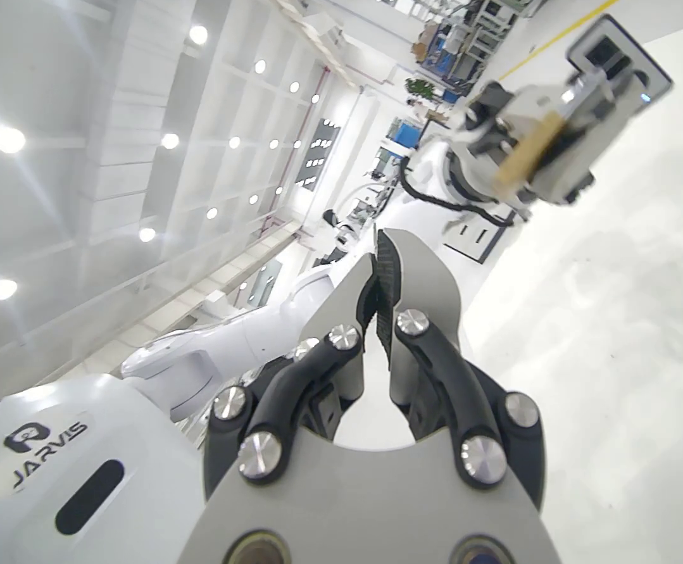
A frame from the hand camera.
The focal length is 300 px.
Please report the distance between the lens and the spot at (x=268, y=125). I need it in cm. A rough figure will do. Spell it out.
Five hundred thirty-two centimetres.
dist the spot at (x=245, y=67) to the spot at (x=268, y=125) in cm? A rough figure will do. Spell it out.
One hundred twenty-three centimetres.
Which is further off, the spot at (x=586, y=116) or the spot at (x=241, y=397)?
The spot at (x=586, y=116).
